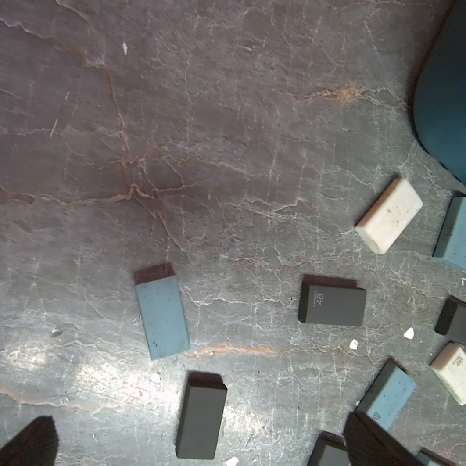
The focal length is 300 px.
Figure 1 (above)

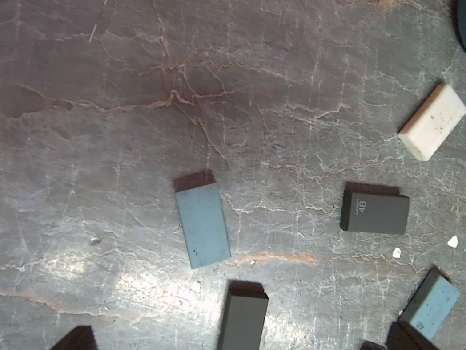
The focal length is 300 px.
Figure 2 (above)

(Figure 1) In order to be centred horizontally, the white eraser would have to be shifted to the left.
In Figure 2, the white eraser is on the right.
